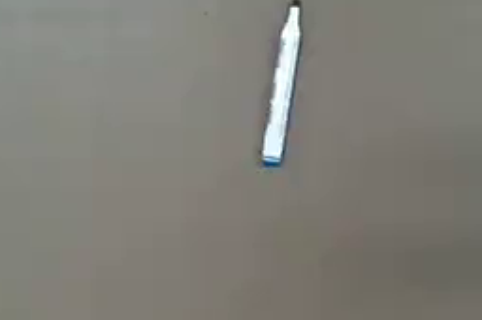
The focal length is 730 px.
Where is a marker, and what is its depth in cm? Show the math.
Pixel: (290, 34)
Edge pixels: (270, 166), (296, 1)
Size in pixels = √((296 - 270)² + (166 - 1)²) = 167 px
Physical size ≈ 13.6 cm
Distance from the camera = focal length · physical size / size in pixels = 730 · 13.6 / 167 = 59.4 cm
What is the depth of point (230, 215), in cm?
61.9
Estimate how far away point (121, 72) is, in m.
0.608
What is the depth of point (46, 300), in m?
0.636
